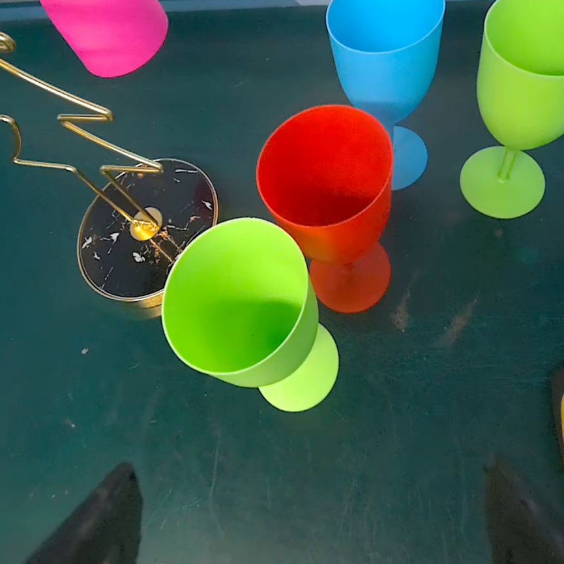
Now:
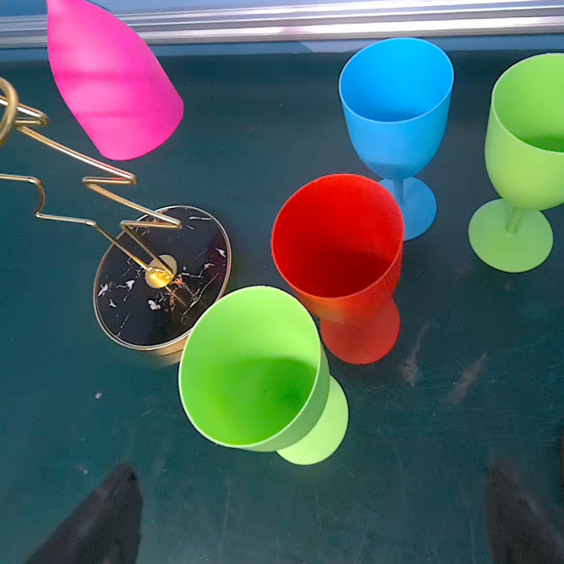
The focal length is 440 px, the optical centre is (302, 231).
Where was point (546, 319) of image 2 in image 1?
[537, 263]
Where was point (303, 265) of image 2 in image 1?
[290, 198]
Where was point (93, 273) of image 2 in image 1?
[77, 226]
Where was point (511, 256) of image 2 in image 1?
[502, 203]
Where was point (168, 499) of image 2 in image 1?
[157, 449]
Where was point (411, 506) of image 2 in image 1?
[402, 448]
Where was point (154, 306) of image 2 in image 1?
[139, 258]
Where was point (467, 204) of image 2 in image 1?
[458, 153]
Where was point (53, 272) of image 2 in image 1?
[35, 231]
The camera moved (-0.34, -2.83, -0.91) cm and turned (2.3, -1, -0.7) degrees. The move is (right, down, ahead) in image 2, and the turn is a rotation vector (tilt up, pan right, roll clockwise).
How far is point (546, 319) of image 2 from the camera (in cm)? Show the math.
Match in image 1: (537, 263)
Lens distortion: small, but non-square pixels can throw off triangulation
Depth ≈ 38.2 cm
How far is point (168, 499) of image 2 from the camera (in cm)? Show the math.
Match in image 1: (157, 449)
Lens distortion: small, but non-square pixels can throw off triangulation
Depth ≈ 37.6 cm
